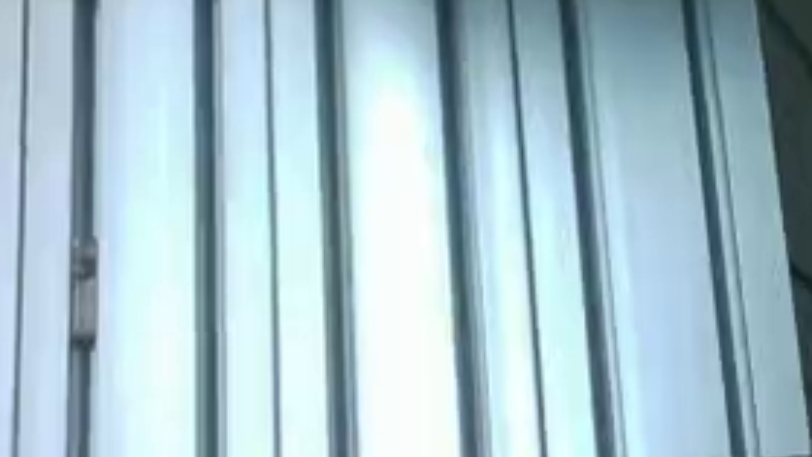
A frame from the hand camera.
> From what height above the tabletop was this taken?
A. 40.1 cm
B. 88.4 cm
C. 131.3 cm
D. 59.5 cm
A
